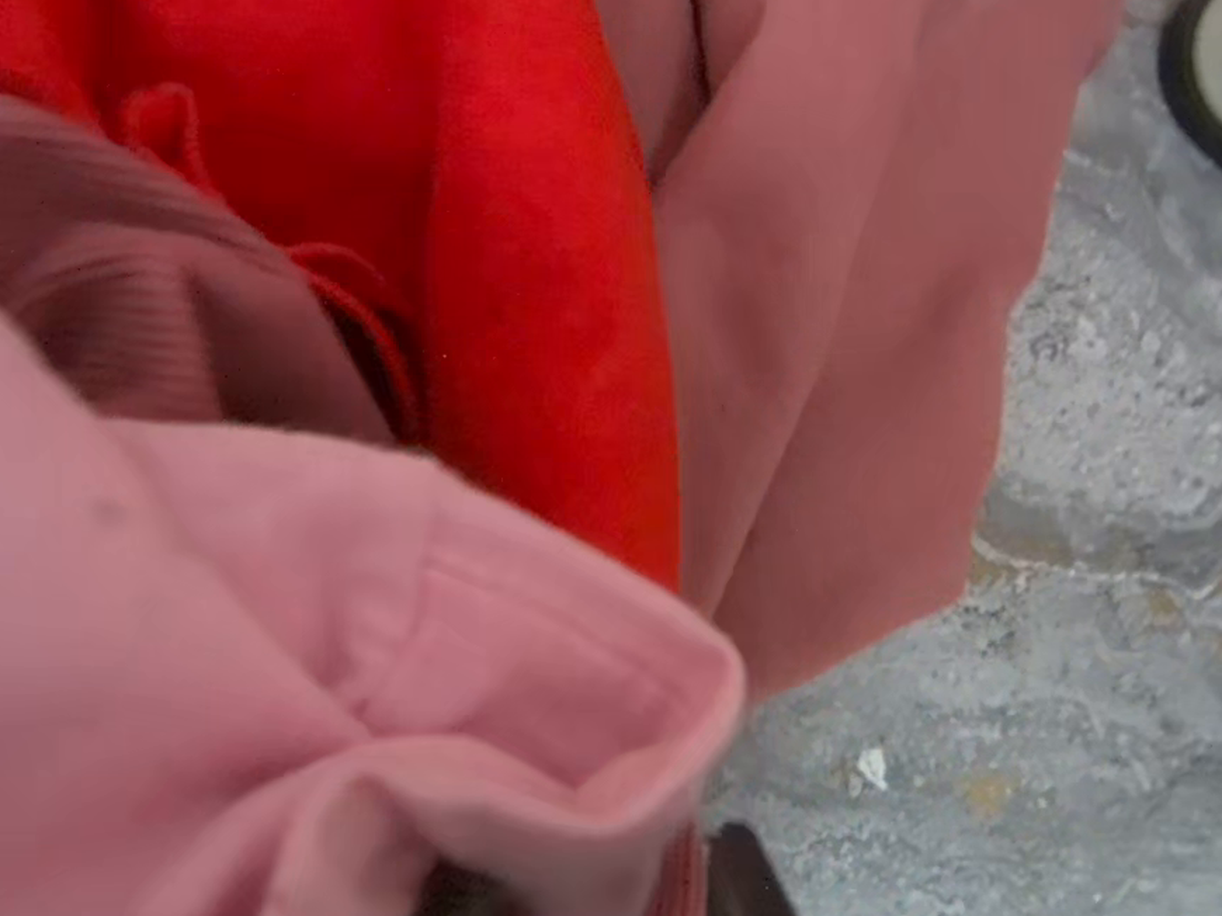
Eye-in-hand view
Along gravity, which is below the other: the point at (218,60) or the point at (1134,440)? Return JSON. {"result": "point at (1134,440)"}
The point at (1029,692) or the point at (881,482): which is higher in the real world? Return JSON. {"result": "point at (881,482)"}
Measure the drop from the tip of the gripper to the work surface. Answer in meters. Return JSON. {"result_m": 0.082}
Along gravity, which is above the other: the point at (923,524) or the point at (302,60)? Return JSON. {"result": "point at (302,60)"}
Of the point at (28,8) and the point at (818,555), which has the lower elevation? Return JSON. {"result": "point at (818,555)"}
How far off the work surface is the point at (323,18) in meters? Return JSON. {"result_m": 0.072}
